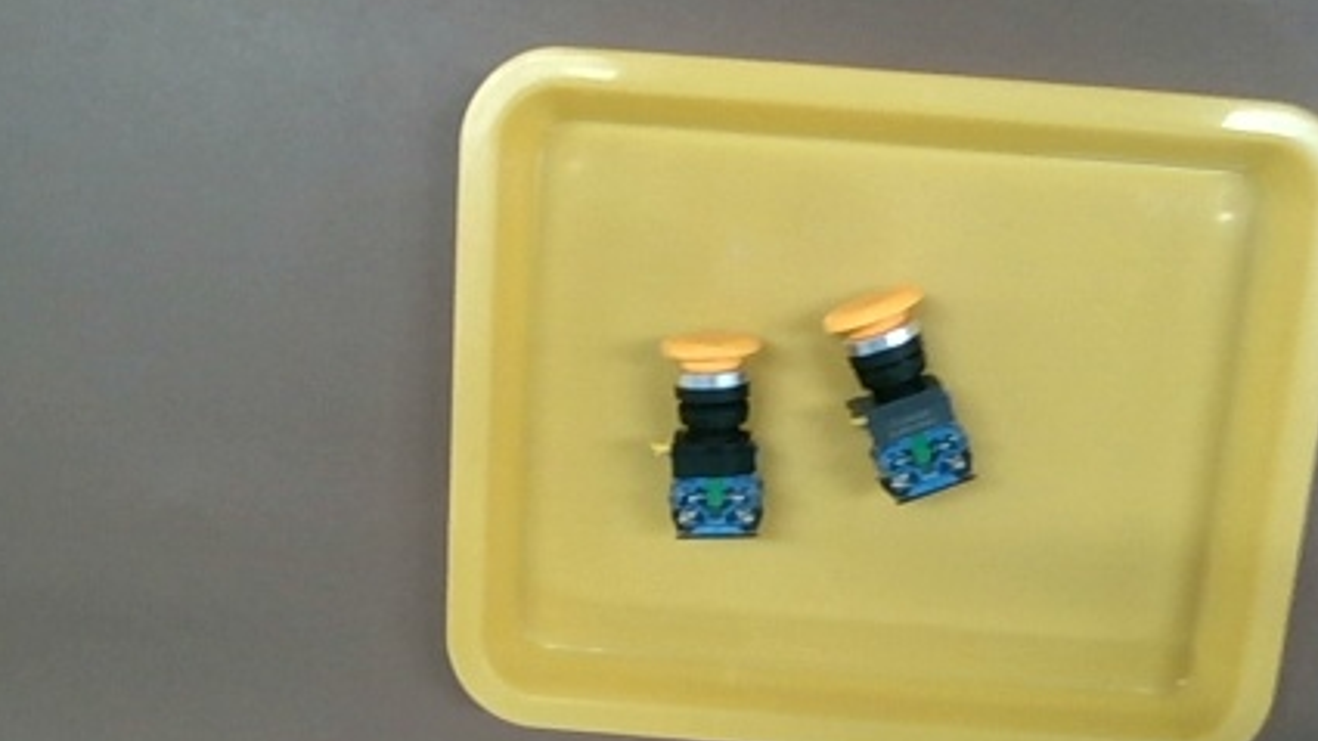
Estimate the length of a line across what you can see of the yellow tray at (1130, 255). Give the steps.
Actual span ≈ 33.1 cm
Edges: (457, 380), (1313, 445)
Apparent span = √((1313 − 457)² + (445 − 380)²) = 858 px
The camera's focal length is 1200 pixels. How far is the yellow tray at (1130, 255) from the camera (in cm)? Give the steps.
Depth = focal length × actual span ÷ apparent span = 1200 × 33.1 ÷ 858 = 46.3 cm
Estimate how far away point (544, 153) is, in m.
0.468
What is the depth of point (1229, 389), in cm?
48.0
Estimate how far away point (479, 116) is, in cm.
43.8
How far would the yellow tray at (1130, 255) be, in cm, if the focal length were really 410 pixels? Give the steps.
Depth = focal length × actual span ÷ apparent span = 410 × 33.1 ÷ 858 = 15.8 cm
